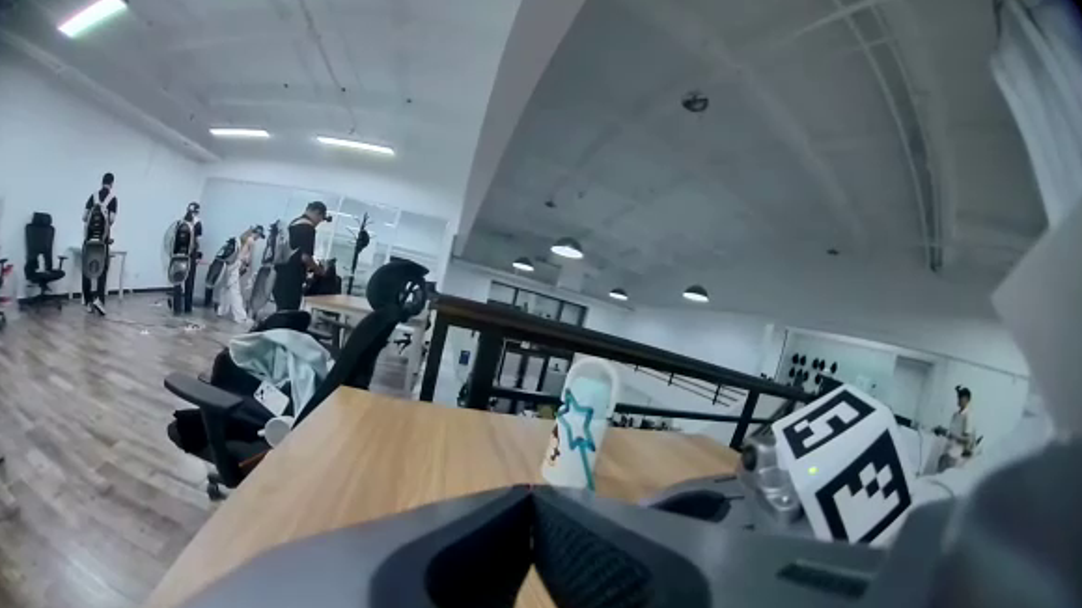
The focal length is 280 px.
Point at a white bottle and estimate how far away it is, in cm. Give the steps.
Location: (590, 381)
Edges: (557, 417), (605, 429)
Size in the image = √((605 - 557)² + (429 - 417)²) = 49 px
True size ≈ 8.0 cm
Distance = focal length · true size / size in the image = 280 · 8.0 / 49 = 45.7 cm
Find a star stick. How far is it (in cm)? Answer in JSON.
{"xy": [573, 429], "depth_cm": 42.8}
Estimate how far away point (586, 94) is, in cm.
242.3
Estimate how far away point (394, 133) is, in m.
3.75
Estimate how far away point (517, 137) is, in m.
3.45
